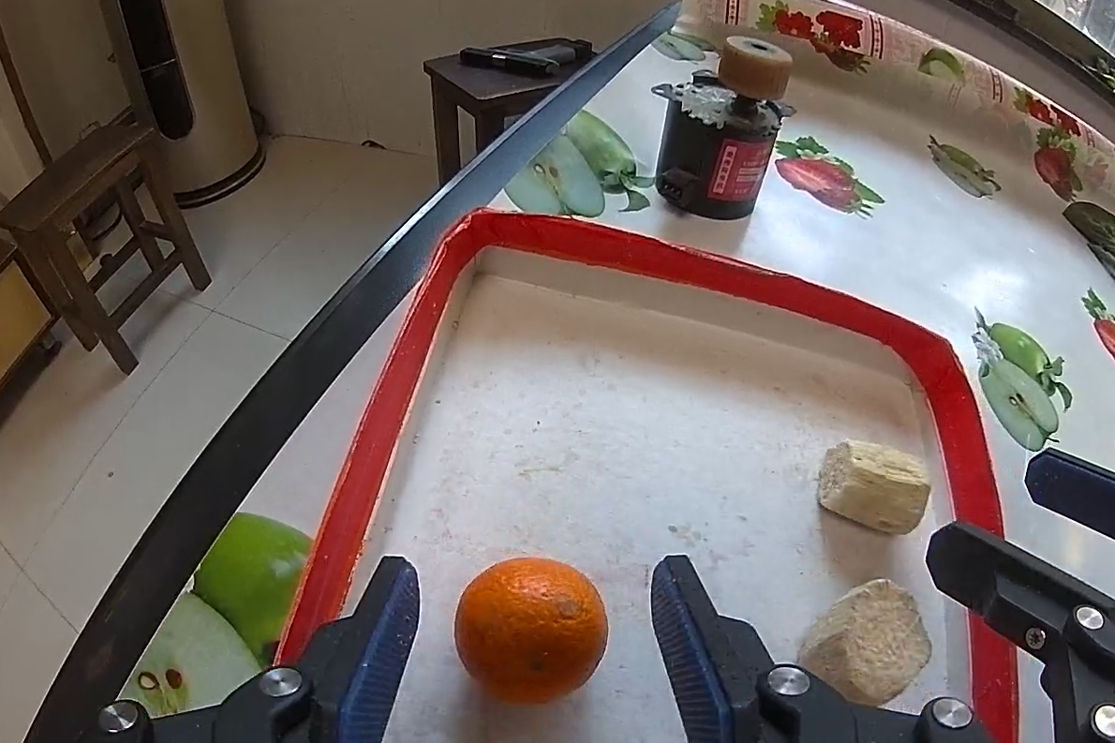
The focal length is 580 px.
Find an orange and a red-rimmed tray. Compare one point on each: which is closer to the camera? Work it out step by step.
Orange: at (532, 629), depth ≈ 12.0 cm
Red-rimmed tray: at (709, 266), depth ≈ 19.9 cm
Compare the depths: 12.0 < 19.9
Closer: orange
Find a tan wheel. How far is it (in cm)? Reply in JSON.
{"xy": [756, 68], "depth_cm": 21.0}
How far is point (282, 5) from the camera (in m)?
1.285
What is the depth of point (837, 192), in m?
0.301
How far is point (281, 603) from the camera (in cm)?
14.7
